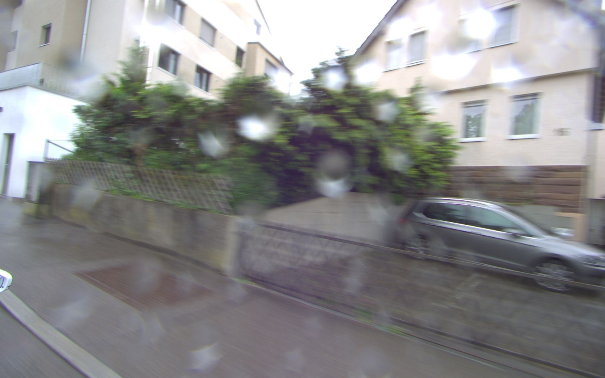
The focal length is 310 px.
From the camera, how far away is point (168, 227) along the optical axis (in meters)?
5.51

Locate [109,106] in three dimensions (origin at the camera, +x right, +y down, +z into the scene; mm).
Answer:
(-4206, -1902, 6742)

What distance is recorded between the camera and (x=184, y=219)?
5317mm

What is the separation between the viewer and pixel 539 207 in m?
8.55

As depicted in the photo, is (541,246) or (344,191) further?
(344,191)

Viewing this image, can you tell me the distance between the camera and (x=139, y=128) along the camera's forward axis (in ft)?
21.2

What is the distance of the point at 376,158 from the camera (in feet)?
22.9

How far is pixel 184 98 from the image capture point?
5650 millimetres

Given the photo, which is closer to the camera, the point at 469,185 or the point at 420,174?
the point at 420,174

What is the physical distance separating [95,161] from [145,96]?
2.10 m

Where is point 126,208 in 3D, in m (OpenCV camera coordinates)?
(-3.51, 0.21, 6.16)

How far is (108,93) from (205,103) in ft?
9.29

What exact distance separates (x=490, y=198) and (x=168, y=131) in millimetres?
9101

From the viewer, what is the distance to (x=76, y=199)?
23.5ft

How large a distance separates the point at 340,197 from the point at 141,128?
455 centimetres

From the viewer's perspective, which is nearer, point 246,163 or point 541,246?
point 246,163

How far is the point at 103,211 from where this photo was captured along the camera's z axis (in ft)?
21.6

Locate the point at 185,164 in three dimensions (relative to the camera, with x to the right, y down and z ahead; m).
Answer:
(-2.34, -0.62, 6.13)

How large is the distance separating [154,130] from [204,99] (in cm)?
194

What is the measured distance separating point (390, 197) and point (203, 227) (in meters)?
5.66

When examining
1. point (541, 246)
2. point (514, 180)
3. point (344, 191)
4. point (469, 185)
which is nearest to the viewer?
point (541, 246)

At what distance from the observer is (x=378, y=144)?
6722 millimetres

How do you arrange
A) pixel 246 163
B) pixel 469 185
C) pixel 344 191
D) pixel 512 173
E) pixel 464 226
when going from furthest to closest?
pixel 469 185 > pixel 512 173 > pixel 344 191 > pixel 464 226 > pixel 246 163
